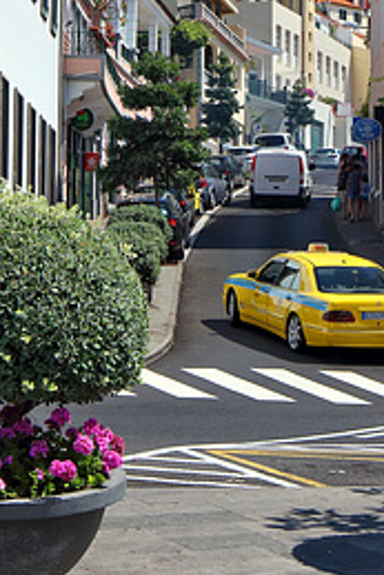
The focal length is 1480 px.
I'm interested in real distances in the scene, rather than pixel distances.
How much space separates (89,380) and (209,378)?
12.9 meters

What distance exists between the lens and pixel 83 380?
22.9ft

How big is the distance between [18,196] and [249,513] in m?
3.93

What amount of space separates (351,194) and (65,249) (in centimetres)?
3959

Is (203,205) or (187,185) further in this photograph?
(203,205)

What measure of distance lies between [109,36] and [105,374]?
38.2m

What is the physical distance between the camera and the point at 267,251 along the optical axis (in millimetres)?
38368

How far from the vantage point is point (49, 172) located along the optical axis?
34.9 meters

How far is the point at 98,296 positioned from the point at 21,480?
3.06ft

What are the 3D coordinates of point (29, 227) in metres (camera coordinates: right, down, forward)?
(-0.79, -0.29, 7.16)

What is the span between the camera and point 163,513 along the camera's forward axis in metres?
10.4

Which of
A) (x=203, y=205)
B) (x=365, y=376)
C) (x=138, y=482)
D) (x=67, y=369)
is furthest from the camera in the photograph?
(x=203, y=205)

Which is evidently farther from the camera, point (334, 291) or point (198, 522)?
point (334, 291)

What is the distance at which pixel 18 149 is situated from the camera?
2781 centimetres

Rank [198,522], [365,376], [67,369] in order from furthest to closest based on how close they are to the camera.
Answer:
[365,376]
[198,522]
[67,369]

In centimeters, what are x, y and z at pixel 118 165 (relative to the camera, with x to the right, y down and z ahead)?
(-178, -296, 3565)

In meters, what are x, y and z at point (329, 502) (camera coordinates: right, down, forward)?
(1.03, 1.60, 11.22)

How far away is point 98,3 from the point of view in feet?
144

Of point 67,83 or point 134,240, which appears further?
point 67,83

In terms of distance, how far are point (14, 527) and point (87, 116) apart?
30.2 meters

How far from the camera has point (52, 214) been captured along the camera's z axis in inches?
288

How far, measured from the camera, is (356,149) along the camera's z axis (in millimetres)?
51049

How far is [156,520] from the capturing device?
10095 mm
